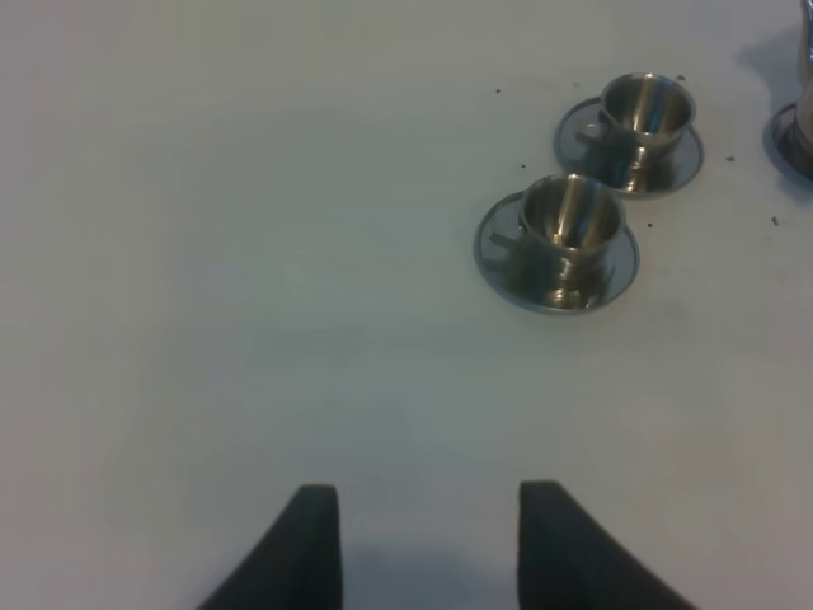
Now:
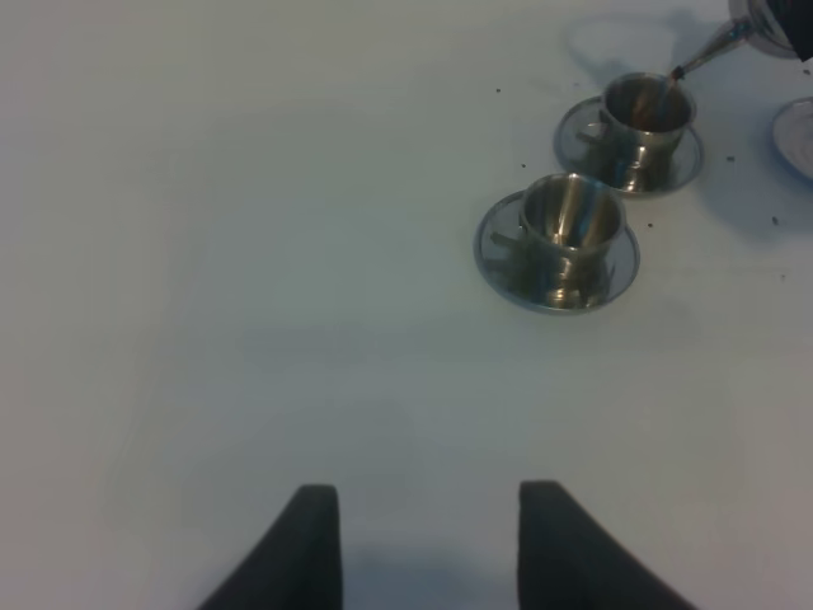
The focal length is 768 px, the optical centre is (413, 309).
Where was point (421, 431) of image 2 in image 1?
[420, 431]
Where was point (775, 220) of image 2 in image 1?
[775, 221]
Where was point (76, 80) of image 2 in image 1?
[77, 81]
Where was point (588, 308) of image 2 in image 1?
[588, 308]
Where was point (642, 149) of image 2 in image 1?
[641, 149]
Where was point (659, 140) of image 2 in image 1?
[659, 140]
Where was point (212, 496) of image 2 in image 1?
[212, 496]
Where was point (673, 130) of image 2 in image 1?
[673, 130]
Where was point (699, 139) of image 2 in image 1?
[698, 139]
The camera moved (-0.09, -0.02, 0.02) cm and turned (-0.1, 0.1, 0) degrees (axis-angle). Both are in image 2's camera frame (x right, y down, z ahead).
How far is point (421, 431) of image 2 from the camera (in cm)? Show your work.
In image 1: (420, 431)
Lens distortion: small
With the camera's turn undone = (420, 431) rotated by (0.1, -0.1, 0) degrees = (419, 430)
Disparity in x = 419 - 421 = -2 px, too small to triangulate
Depth by eye ~ 38.8 cm
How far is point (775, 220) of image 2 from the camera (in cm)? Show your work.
In image 1: (775, 221)
Lens distortion: small
With the camera's turn undone = (775, 221) rotated by (0.1, -0.1, 0) degrees = (773, 220)
Disparity in x = 773 - 775 = -2 px, too small to triangulate
Depth by eye ~ 47.6 cm
